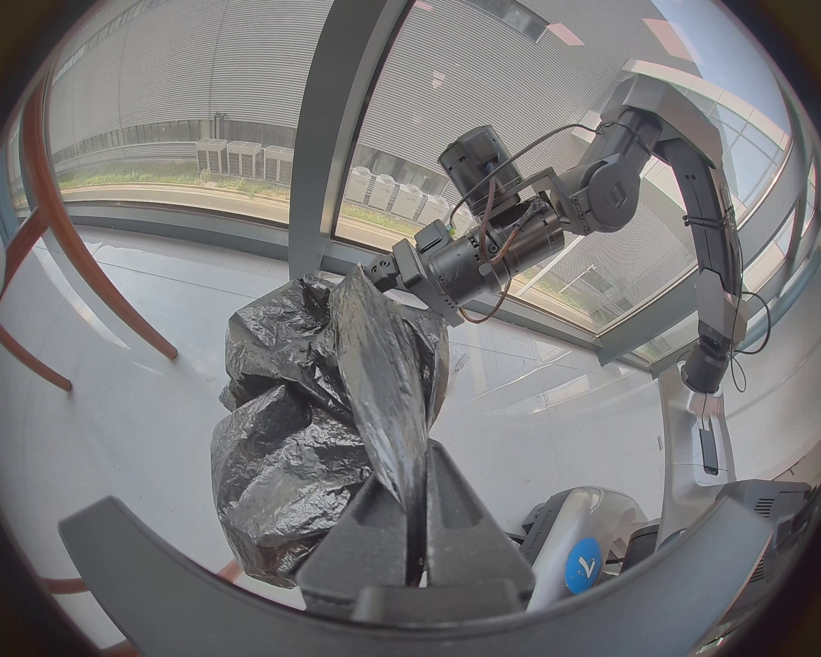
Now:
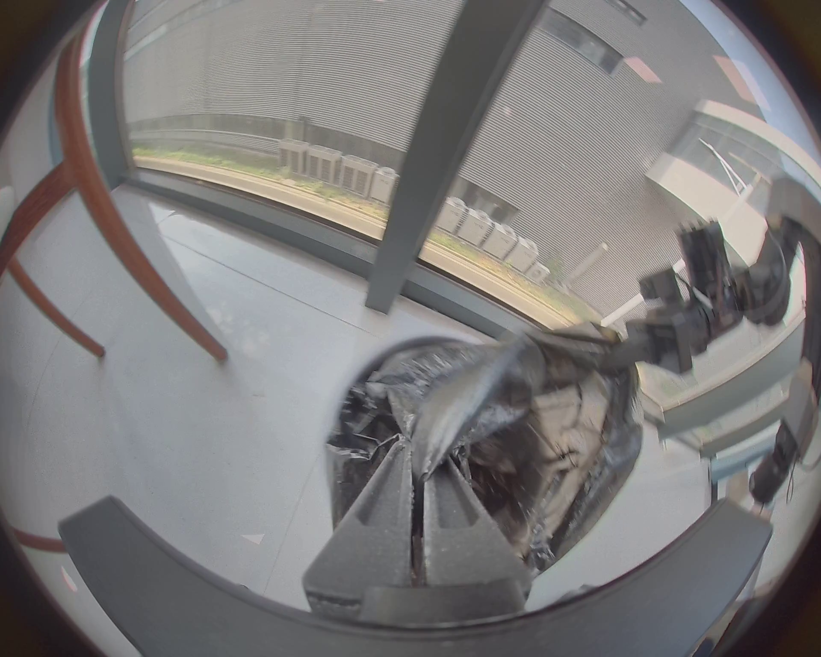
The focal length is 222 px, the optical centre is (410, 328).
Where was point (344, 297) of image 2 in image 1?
[272, 282]
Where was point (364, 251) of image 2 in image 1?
[283, 237]
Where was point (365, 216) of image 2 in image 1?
[280, 206]
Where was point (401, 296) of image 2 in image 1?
[323, 272]
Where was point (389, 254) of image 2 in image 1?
[299, 235]
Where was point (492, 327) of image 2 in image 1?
hidden
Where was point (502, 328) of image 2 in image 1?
hidden
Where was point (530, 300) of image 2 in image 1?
hidden
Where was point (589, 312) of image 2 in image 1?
hidden
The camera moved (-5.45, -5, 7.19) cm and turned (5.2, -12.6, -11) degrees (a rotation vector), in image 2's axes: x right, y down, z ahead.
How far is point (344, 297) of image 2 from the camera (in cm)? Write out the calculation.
In image 1: (272, 282)
Lens distortion: too large to triangulate
Depth ≈ 49.3 cm
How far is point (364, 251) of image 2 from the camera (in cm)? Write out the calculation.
In image 1: (283, 237)
Lens distortion: too large to triangulate
Depth ≈ 51.3 cm
